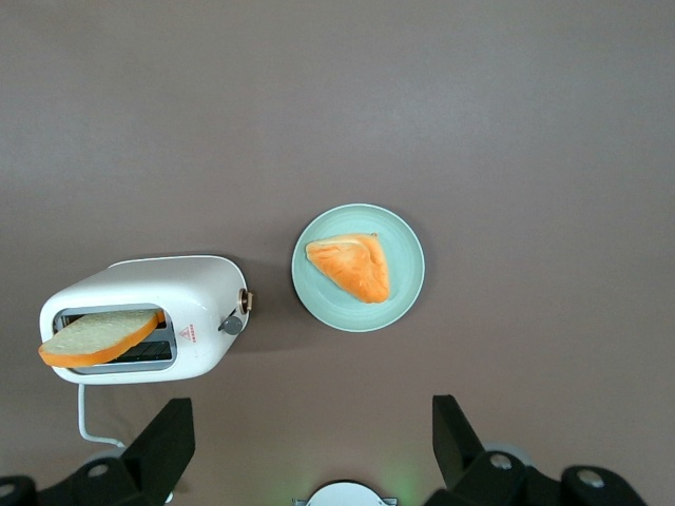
Query: Where in the image can you see the orange pastry? Write "n/a" for anything that's not in the picture.
Result: (353, 267)
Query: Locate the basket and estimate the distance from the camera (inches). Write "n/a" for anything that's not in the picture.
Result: n/a
Query: how far away is point (476, 334) from the camera in this shot
Answer in inches. Just the number.
Result: 25.9
Query: The green plate at (405, 302) is how far from point (354, 469)? Answer in inches. Just the number. Write "n/a" for anything that's not in the picture.
Result: 13.0
Query: Find the distance between point (232, 105) and the camera. Answer in inches. Just the number.
Result: 23.3
